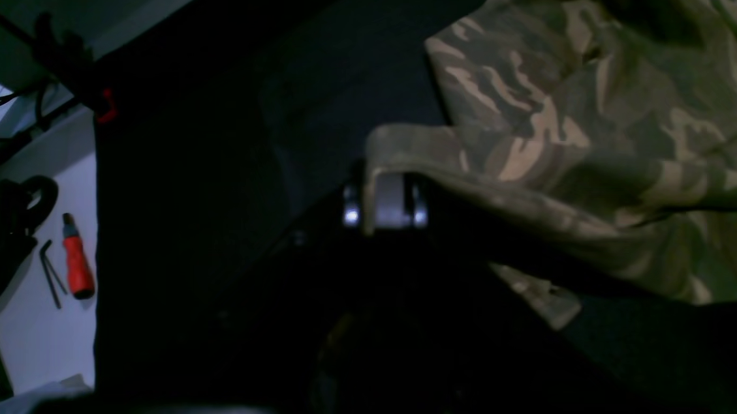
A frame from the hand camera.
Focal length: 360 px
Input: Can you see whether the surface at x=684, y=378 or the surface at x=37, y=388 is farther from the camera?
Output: The surface at x=37, y=388
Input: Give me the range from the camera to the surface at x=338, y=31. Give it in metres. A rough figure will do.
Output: 0.37 m
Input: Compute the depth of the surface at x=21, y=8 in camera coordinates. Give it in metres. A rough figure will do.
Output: 0.47 m
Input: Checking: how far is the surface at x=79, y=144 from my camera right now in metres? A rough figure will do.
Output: 0.48 m
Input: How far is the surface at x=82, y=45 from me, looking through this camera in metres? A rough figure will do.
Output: 0.52 m
